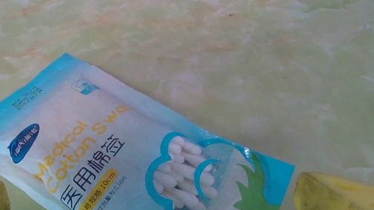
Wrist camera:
How far is it from the fingertips to the teal-and-white packet at (128, 174)? Round it. Say it as you would aloud.
two inches
